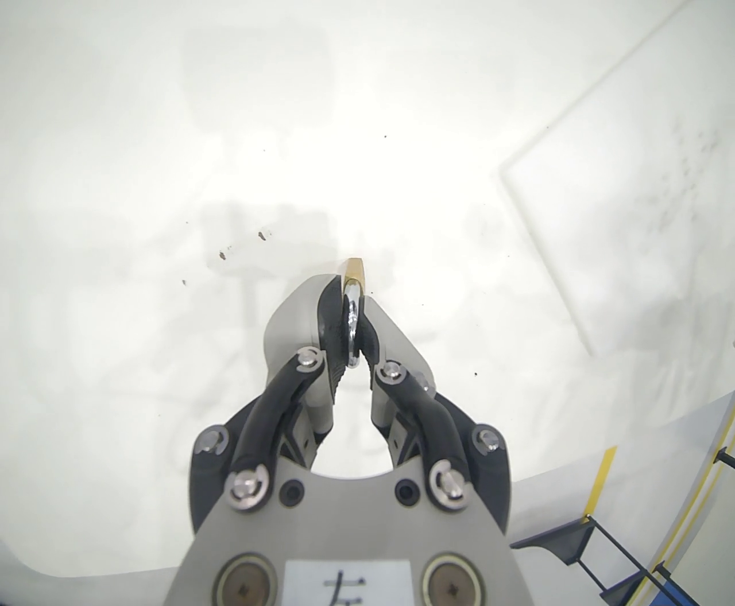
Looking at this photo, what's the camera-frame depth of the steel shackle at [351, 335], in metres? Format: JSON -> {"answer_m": 0.104}
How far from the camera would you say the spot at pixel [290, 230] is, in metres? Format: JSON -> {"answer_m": 0.152}
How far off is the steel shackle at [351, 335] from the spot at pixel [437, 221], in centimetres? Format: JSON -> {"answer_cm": 10.5}
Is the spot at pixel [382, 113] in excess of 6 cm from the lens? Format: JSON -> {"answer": true}
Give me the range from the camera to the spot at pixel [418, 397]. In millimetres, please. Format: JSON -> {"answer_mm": 77}
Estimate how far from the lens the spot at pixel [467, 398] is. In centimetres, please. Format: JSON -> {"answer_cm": 22.4}
